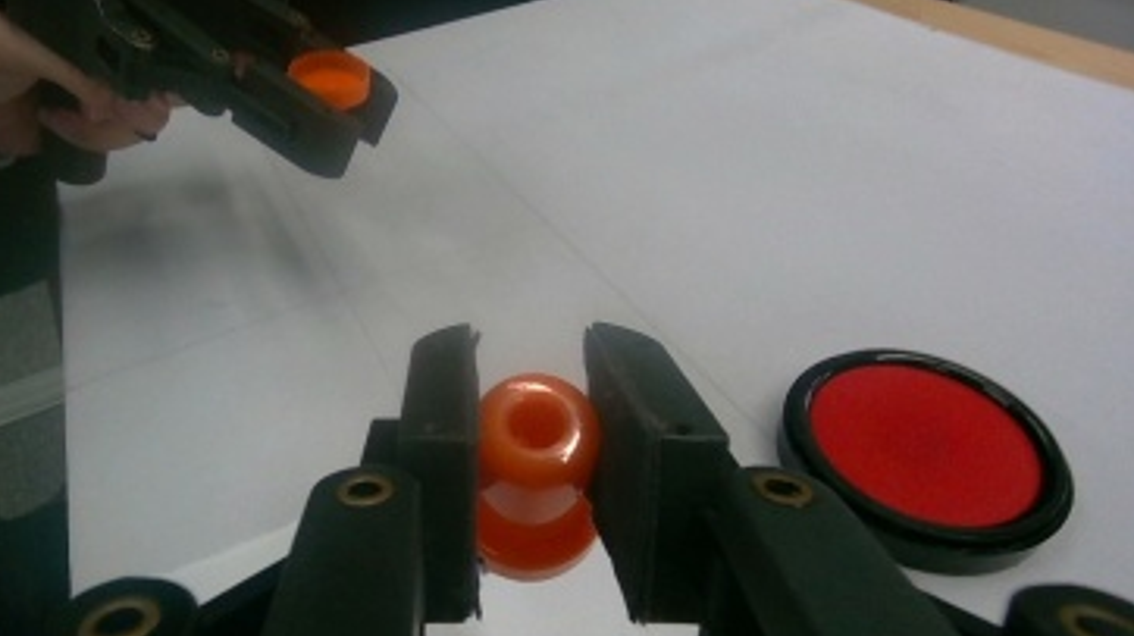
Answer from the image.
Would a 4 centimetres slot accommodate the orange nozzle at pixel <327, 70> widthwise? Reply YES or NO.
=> YES.
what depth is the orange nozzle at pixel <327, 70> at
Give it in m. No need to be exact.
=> 0.23 metres.
